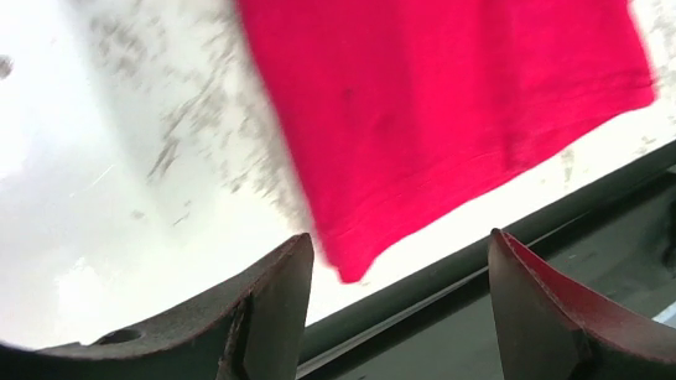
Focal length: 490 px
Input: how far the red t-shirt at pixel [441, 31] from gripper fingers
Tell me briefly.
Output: That's about 11.2 cm.
